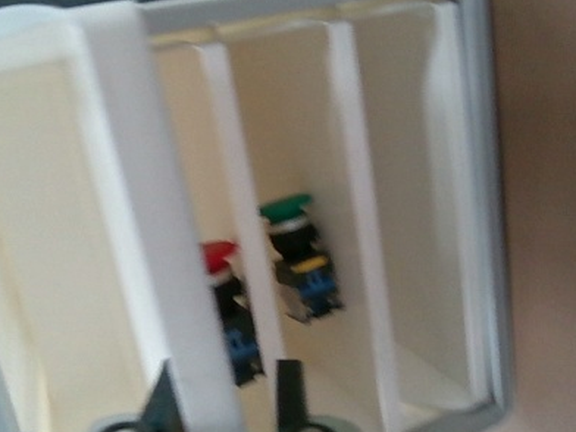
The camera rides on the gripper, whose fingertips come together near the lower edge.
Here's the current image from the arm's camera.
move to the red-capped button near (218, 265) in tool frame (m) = left 0.02, up 0.01, forward 0.15
